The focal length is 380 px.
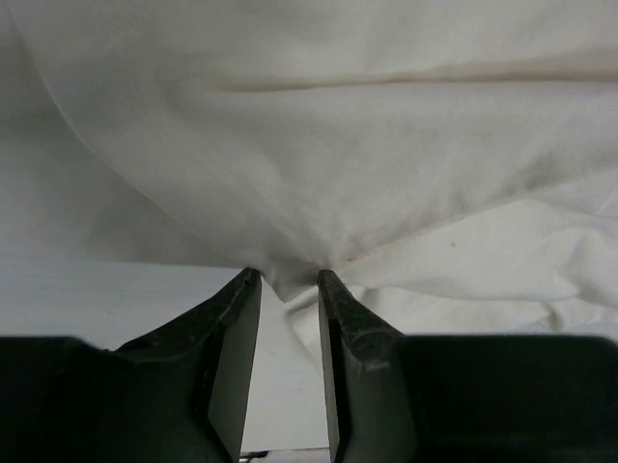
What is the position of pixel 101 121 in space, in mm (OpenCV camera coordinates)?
(-61, -35, 114)

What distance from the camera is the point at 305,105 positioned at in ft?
0.37

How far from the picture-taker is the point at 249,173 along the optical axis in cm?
12.7

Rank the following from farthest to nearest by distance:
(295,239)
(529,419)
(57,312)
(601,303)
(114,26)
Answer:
(601,303)
(57,312)
(295,239)
(114,26)
(529,419)

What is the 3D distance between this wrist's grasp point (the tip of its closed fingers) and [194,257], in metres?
0.04

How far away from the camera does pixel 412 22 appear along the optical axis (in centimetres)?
10.3

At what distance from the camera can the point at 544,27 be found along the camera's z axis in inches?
4.35

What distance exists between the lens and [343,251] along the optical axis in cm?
15.1

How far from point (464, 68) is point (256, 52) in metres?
0.06

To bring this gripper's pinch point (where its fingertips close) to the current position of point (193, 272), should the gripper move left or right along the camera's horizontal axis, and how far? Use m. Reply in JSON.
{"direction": "left", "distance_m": 0.042}

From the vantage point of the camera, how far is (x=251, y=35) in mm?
100

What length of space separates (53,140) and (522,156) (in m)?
0.16

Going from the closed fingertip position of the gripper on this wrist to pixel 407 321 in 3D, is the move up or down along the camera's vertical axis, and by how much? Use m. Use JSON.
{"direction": "down", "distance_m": 0.029}

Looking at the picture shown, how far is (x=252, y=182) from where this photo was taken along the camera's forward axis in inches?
5.09

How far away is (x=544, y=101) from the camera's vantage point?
0.389 feet

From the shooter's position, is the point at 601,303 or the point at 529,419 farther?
the point at 601,303

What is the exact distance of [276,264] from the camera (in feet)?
0.52

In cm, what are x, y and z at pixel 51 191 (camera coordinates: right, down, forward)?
(-8.9, -1.5, 13.3)

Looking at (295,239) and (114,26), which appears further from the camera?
(295,239)

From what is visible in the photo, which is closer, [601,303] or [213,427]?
[213,427]

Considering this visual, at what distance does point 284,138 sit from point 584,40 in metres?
0.10

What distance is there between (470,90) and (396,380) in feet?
0.35

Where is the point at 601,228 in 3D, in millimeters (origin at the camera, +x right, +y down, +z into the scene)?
(130, -3, 163)

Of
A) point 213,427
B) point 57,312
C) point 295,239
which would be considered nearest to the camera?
point 213,427

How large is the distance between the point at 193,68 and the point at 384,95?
5.6 cm

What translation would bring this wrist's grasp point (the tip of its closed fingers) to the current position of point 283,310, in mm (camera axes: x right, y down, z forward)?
(-4, 21, 43)

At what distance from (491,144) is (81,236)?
0.505ft
